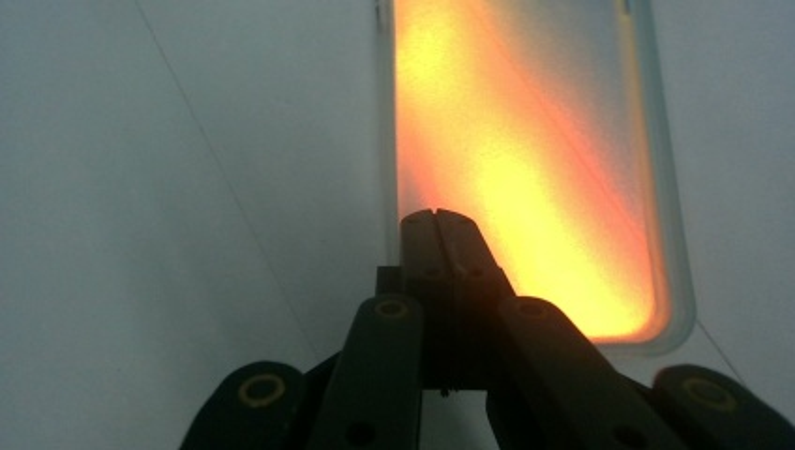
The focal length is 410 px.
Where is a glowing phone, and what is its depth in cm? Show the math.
Position in the image: (535, 141)
Endpoints: (397, 176), (648, 165)
Apparent size = sqrt((648 - 397)^2 + (176 - 165)^2) = 251 px
Physical size ≈ 7.0 cm
Distance from the camera = focal length * physical size / apparent size = 410 * 7.0 / 251 = 11.4 cm
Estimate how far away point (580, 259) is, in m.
0.111
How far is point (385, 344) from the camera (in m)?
0.063
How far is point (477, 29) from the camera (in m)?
0.124
